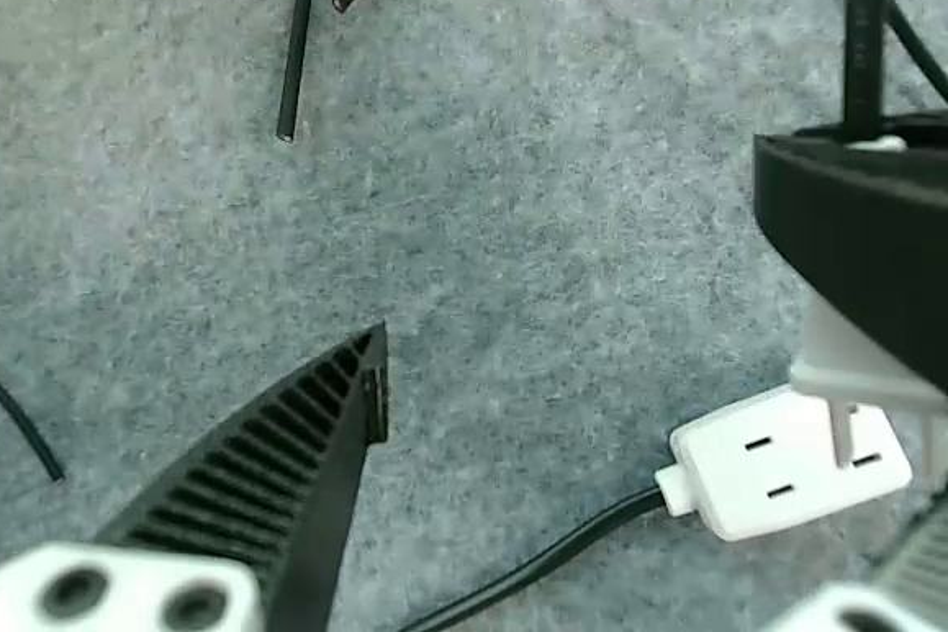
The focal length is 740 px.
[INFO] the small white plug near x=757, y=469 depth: 18.0 cm
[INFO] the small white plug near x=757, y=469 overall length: 5.6 cm
